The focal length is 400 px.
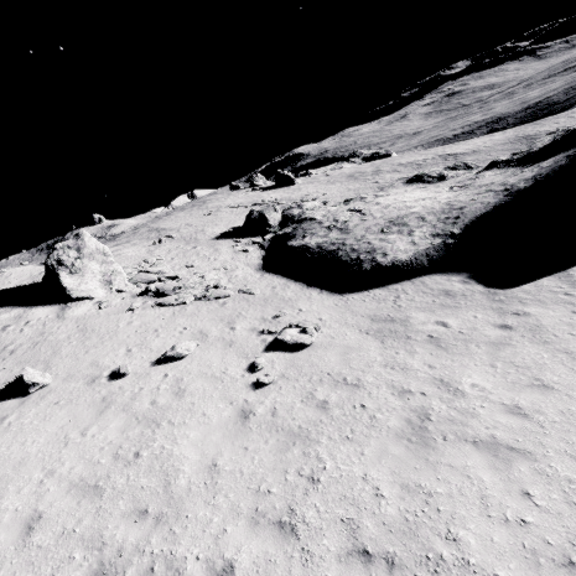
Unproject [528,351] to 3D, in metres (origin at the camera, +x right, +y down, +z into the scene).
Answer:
(6.08, 1.59, 9.54)

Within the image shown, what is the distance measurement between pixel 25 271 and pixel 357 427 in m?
23.8

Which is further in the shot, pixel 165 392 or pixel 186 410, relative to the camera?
pixel 165 392

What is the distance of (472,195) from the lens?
21.3 meters

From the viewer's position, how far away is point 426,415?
27.1ft

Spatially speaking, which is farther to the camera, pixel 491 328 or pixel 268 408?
pixel 491 328

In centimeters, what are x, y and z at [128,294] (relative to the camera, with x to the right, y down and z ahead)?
(-778, 26, 2039)

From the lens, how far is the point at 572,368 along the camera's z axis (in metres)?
8.39

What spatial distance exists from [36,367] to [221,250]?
14643mm

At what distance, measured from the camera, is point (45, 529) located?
7729 millimetres

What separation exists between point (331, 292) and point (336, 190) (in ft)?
106

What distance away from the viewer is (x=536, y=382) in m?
8.28

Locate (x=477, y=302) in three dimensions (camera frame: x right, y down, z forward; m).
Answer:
(6.63, 0.51, 13.28)

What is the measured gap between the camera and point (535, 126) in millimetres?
51044

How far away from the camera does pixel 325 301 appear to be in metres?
16.8

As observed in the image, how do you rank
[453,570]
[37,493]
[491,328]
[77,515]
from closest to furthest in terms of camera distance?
1. [453,570]
2. [77,515]
3. [37,493]
4. [491,328]

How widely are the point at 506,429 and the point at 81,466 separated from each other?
8889mm

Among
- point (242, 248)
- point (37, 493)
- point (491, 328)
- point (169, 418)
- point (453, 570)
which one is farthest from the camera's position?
point (242, 248)

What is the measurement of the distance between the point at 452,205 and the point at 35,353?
20.1m

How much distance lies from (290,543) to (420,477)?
2378 mm

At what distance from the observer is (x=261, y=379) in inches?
443

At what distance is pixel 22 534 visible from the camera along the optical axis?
25.3 feet

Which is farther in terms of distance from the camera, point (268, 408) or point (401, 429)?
point (268, 408)
